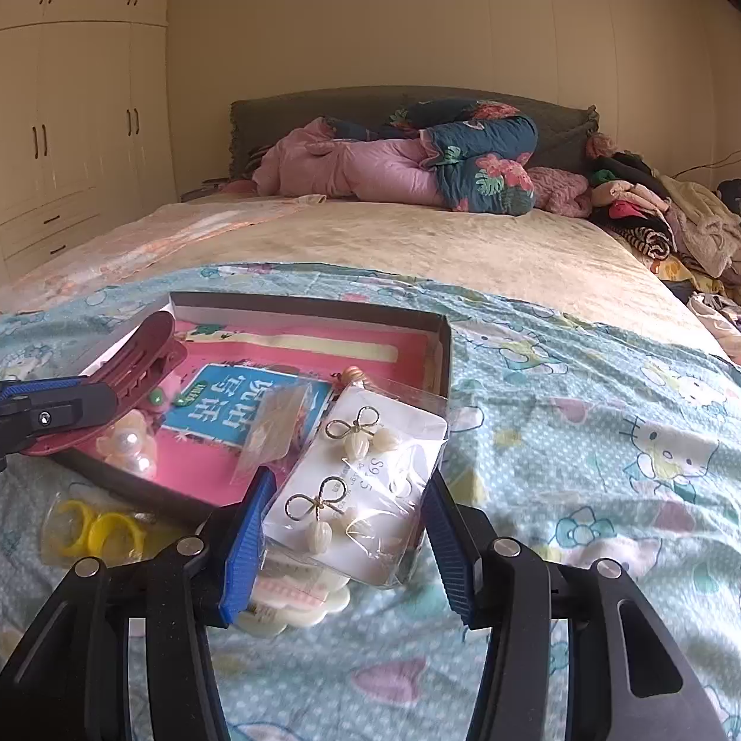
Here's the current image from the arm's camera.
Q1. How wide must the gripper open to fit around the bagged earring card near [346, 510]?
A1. Maybe 1.6 inches.

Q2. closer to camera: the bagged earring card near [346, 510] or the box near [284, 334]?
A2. The nearer one is the bagged earring card.

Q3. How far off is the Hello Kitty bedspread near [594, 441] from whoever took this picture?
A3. Roughly 8.7 inches from the viewpoint.

